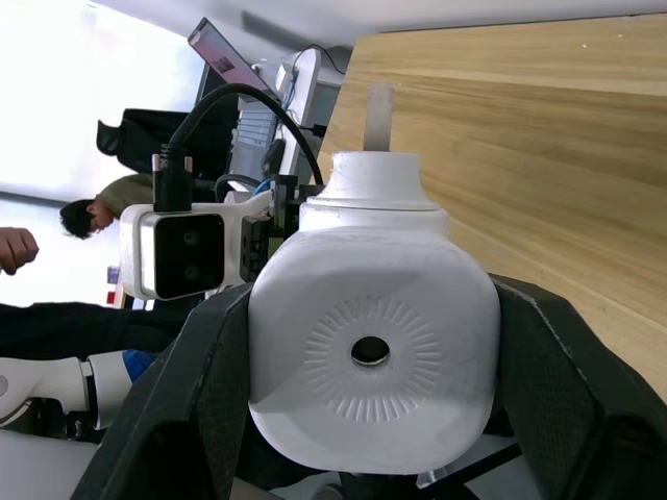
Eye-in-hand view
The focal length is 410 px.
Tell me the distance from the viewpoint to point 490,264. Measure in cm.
38.1 cm
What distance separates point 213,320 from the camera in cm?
7.7 cm
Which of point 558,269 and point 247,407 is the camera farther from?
point 558,269
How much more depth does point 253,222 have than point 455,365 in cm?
12.3 cm
